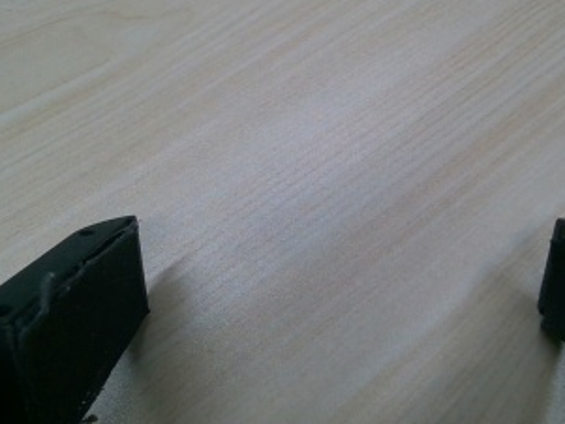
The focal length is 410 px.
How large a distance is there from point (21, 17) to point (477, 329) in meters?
0.180

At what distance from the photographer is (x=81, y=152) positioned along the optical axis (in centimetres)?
12.5

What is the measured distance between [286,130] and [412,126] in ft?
0.127

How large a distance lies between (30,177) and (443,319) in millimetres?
121

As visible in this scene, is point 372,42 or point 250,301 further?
point 372,42

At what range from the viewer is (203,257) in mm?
109

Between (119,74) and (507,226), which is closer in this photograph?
(507,226)

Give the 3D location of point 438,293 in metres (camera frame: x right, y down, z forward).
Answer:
(0.040, 0.021, 0.101)

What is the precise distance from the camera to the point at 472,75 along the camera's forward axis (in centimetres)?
13.0

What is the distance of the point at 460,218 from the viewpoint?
11.0 centimetres

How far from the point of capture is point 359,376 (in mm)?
94

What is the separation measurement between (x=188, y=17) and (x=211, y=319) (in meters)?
0.107

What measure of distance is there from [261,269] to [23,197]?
7.2 cm

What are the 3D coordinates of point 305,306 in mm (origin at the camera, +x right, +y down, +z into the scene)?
(6, 24, 102)

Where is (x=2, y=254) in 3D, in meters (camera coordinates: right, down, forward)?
(-0.074, 0.011, 0.112)

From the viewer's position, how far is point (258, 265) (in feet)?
0.351

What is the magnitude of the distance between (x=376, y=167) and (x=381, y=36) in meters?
0.052

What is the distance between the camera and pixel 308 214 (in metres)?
0.113

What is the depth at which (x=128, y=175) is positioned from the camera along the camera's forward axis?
121 mm

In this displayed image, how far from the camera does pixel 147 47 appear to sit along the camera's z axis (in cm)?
14.1

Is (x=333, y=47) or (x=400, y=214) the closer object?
(x=400, y=214)
